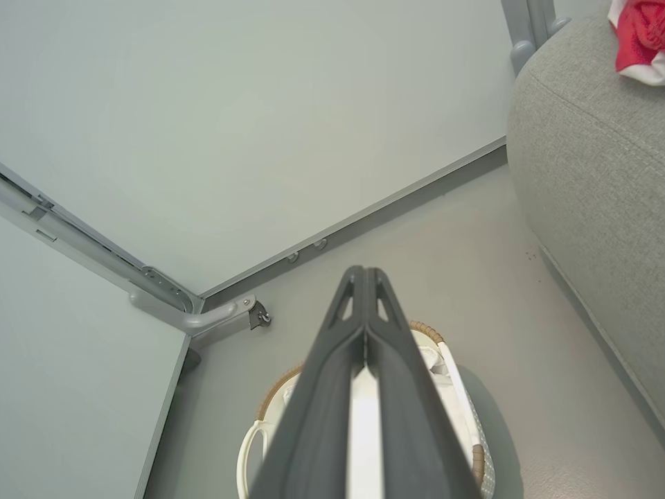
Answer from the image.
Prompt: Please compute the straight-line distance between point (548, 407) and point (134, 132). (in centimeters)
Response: ~85.4 cm

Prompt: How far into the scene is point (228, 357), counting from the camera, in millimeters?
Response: That's 901 mm.

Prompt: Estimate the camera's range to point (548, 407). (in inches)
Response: About 16.4 in from the camera.

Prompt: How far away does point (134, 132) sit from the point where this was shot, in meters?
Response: 0.703 m.

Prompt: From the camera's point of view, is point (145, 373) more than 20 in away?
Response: yes

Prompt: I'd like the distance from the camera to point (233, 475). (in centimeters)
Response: Roughly 64.4 cm.

